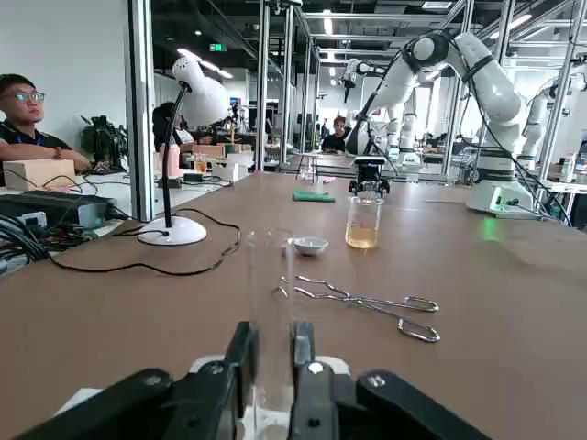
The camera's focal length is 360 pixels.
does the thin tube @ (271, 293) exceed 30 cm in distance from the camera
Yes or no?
No
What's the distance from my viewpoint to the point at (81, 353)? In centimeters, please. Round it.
36
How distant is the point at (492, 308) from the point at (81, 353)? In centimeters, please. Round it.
52
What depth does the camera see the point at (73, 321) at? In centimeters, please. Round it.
41
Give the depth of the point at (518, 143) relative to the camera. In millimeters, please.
1162
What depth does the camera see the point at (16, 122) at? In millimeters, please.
1766
